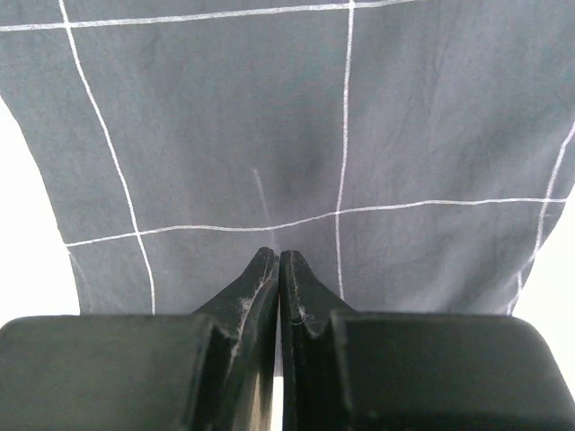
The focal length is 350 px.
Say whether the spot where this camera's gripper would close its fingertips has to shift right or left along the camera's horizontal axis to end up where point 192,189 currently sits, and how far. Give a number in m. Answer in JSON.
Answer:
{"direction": "left", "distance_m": 0.040}

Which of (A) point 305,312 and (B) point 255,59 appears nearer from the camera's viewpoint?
(A) point 305,312

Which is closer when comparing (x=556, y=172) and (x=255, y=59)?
(x=255, y=59)

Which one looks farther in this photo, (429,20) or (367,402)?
(429,20)

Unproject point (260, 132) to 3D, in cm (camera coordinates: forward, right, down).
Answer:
(14.7, -1.0, -3.3)

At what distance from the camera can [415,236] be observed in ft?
0.574

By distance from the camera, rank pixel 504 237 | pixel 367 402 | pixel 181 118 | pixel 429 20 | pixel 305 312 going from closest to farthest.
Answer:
1. pixel 367 402
2. pixel 305 312
3. pixel 429 20
4. pixel 181 118
5. pixel 504 237

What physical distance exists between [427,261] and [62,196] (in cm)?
18.1

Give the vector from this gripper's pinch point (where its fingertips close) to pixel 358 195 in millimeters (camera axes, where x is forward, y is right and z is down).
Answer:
(14, 37, -27)

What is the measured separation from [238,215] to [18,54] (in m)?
0.107

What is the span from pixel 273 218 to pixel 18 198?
0.122 m

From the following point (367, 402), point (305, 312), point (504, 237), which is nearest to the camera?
point (367, 402)

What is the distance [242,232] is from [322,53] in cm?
8.7

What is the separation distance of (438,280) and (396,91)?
0.335ft

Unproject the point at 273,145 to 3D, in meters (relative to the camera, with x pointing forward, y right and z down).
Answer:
(0.150, -0.005, -0.028)

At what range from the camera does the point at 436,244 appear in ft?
0.582

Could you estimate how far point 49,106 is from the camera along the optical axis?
5.65 inches

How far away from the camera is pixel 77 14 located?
12.7cm

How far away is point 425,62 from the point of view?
135 mm

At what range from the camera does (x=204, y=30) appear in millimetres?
127

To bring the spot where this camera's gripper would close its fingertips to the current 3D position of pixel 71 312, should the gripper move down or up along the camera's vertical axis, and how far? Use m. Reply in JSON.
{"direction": "down", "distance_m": 0.039}

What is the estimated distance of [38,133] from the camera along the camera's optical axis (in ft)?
0.486

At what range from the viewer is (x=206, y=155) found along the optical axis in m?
0.155

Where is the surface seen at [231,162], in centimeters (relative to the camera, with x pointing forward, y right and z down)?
(15.5, -2.4, -2.2)

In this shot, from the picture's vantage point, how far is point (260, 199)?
162mm

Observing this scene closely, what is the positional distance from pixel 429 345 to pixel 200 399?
2.0 centimetres

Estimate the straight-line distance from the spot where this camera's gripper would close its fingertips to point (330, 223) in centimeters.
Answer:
3.5
